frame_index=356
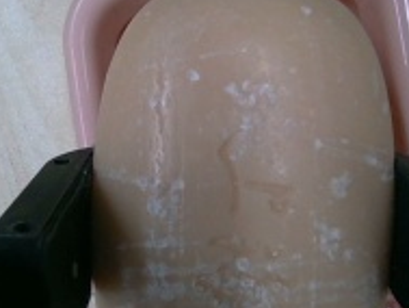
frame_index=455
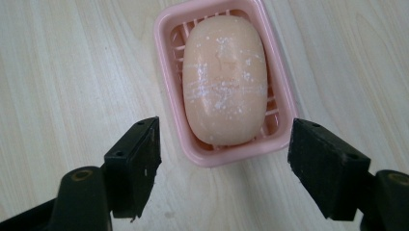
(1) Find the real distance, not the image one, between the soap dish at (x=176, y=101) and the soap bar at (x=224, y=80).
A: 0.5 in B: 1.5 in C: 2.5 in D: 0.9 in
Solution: B: 1.5 in
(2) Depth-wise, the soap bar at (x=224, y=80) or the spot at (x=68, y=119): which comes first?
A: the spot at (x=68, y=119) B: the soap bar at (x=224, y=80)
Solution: B: the soap bar at (x=224, y=80)
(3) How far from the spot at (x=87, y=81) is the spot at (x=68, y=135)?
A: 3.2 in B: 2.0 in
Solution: B: 2.0 in
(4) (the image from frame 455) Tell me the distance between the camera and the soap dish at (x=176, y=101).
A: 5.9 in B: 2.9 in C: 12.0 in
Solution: A: 5.9 in
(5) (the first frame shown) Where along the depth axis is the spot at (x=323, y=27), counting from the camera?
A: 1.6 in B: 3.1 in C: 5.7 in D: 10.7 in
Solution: B: 3.1 in
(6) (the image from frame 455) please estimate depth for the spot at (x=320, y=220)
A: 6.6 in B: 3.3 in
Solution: A: 6.6 in
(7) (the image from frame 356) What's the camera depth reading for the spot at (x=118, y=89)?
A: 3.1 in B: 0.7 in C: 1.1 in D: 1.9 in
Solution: A: 3.1 in
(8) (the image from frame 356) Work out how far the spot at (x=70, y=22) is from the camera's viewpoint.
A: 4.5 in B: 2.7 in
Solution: A: 4.5 in
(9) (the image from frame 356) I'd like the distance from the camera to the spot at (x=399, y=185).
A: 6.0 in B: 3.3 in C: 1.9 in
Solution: B: 3.3 in
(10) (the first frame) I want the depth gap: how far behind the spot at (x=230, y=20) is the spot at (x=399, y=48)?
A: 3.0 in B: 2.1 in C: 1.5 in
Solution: C: 1.5 in
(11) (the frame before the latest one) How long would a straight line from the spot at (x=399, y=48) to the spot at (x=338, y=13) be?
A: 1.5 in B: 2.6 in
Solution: A: 1.5 in
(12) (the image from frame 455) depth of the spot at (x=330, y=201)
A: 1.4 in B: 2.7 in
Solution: B: 2.7 in
